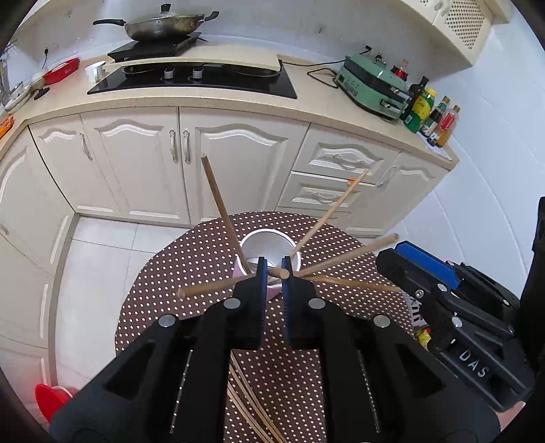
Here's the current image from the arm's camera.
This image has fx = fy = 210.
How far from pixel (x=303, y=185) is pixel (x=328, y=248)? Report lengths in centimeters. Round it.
47

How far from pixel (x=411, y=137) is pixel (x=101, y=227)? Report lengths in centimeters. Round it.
166

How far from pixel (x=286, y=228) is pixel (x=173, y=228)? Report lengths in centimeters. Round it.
87

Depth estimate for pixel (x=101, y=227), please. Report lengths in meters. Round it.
0.92

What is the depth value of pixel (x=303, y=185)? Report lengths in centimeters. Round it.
84

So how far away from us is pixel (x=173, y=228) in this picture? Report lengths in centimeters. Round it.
106

